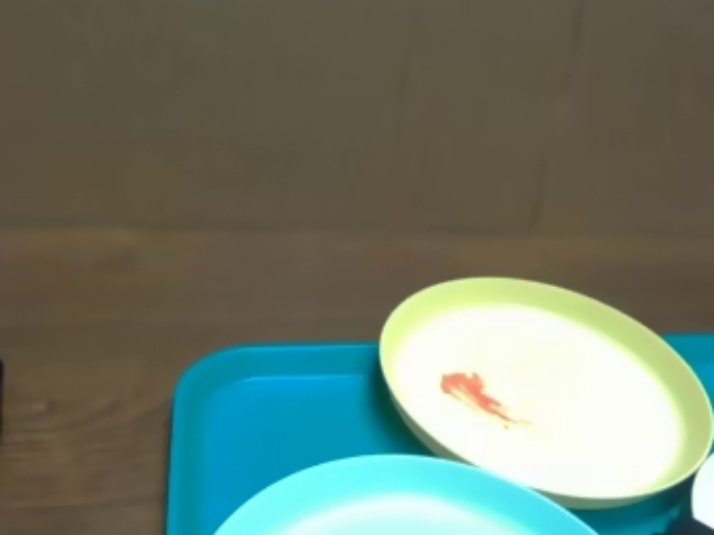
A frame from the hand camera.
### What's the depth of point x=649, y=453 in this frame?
14.4 in

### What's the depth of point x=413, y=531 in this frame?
12.2 in

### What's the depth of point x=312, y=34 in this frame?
22.4 in

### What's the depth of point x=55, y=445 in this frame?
13.5 in

